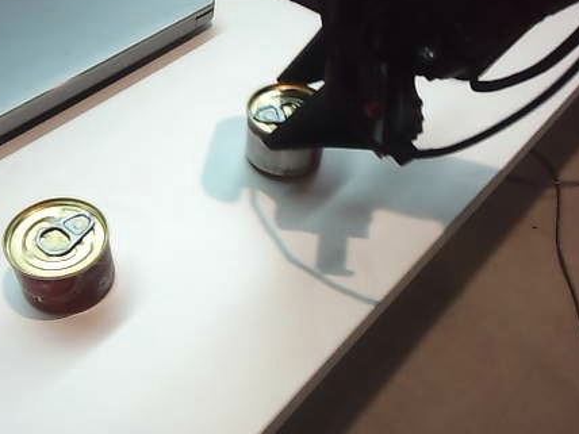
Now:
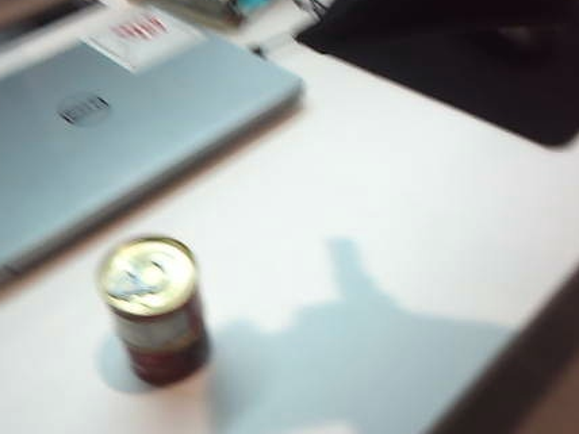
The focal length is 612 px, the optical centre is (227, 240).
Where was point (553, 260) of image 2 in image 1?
[460, 189]
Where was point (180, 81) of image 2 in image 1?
out of view
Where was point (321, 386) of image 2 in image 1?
[228, 318]
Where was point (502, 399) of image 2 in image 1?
[401, 332]
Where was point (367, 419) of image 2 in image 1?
[275, 351]
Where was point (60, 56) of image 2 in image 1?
out of view
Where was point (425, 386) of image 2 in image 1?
[333, 315]
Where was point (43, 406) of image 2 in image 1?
out of view
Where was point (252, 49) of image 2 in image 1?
out of view
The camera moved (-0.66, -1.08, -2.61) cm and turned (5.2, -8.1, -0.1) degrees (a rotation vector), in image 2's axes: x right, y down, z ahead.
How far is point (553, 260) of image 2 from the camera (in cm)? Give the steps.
Same point in image 1: (460, 189)
Lens distortion: small
Without the rotation = (460, 189) rotated by (-5.2, 8.1, 0.1) degrees = (564, 244)
Shift in y = 244 − 260 = -16 px
Pixels from centre = 244 − 240 = 4 px
Depth = (focal length × move down − pixels from centre × move ahead) ÷ shift = (612 × (-1.08) − 4 × (-2.61)) ÷ (-16) = (-660.96 − (-10.44)) ÷ (-16) = -650.52 ÷ (-16) = 40.7 cm
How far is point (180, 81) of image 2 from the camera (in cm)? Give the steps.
Same point in image 1: out of view, so can't triangulate
Depth by eye ≈ 55.1 cm
